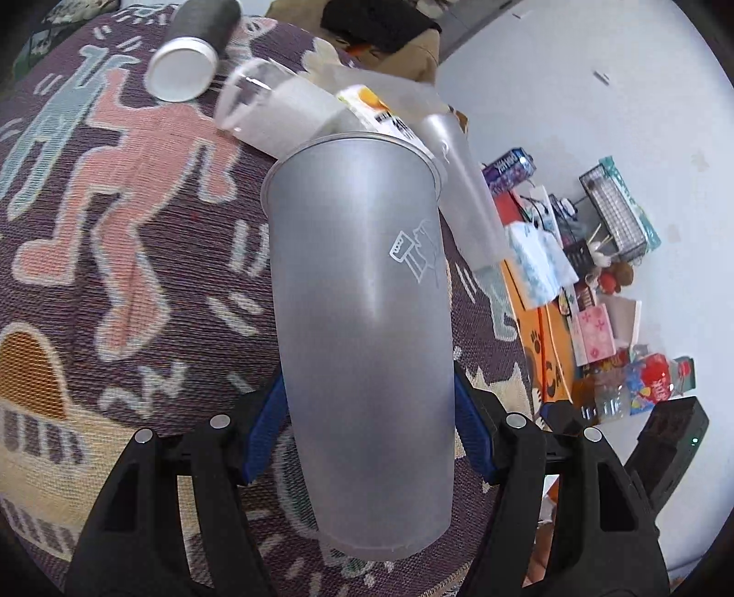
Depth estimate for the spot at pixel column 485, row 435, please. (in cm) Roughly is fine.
Approximately 7cm
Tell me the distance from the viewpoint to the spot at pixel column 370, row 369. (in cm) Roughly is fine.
Approximately 8cm
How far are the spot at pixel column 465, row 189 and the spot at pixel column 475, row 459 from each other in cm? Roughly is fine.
Approximately 28cm
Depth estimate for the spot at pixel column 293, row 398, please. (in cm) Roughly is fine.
Approximately 9cm
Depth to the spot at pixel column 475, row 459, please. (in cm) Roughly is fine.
Approximately 7cm
